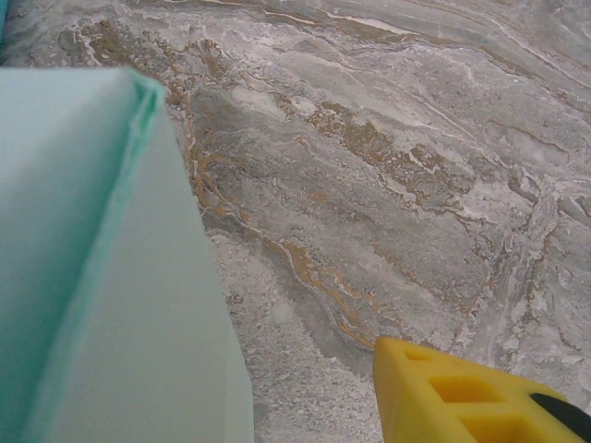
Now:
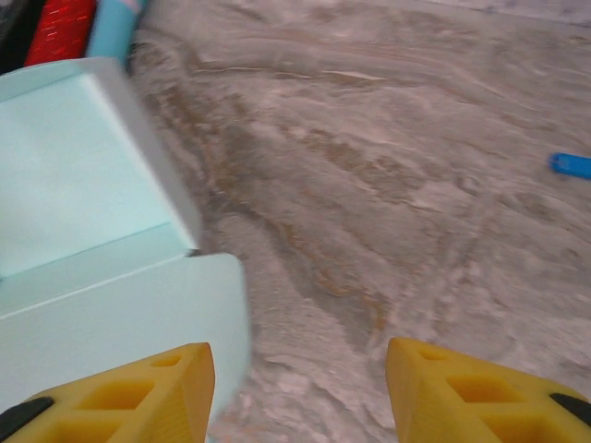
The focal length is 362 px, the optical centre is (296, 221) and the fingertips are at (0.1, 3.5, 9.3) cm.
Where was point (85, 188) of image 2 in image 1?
out of view
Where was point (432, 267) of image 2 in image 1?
[490, 301]
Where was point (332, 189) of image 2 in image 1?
[357, 193]
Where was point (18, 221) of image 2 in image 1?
out of view
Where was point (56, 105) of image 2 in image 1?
out of view
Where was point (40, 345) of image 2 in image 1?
out of view
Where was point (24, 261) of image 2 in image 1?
out of view
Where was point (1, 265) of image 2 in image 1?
out of view
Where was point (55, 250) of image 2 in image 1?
out of view
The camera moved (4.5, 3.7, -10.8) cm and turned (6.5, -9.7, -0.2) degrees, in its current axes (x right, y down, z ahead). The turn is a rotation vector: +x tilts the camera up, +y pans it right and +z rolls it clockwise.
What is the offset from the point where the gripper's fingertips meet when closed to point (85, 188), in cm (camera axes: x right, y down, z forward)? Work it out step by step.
Match in image 1: out of view, so can't triangulate
Depth ~ 21.7 cm
Right of the camera ~ -12.8 cm
Down from the camera ~ -2.0 cm
From the fingertips = (right, down, depth) - fingertips = (-12.8, -2.0, 21.7) - (0.1, 3.5, 9.3) = (-12.9, -5.5, 12.4) cm
Is that point where the fingertips would close? no
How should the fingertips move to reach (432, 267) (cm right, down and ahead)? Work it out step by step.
Match in image 1: (490, 301)
Lens distortion: small
With the camera's turn undone = (490, 301) rotated by (-6.5, 9.7, 0.2) degrees = (586, 359)
Parallax in x = 586 - 432 = 154 px
Pixels from centre = 586 - 296 = 290 px
Depth = (focal length * move right - pixels from centre * move ahead) / parallax = (362 * 4.5 - 290 * (-10.8)) / 154 = (1629 - (-3132)) / 154 = 4761 / 154 = 30.9 cm
Right of the camera = (x - centre x) * depth / focal length = (432 - 296) * 30.9 / 362 = 11.6 cm
Down from the camera = (y - centre y) * depth / focal length = (267 - 221) * 30.9 / 362 = 3.9 cm
From the fingertips = (right, down, depth) - fingertips = (11.6, 3.9, 30.9) - (0.1, 3.5, 9.3) = (11.5, 0.4, 21.6) cm
Is that point where the fingertips would close? no
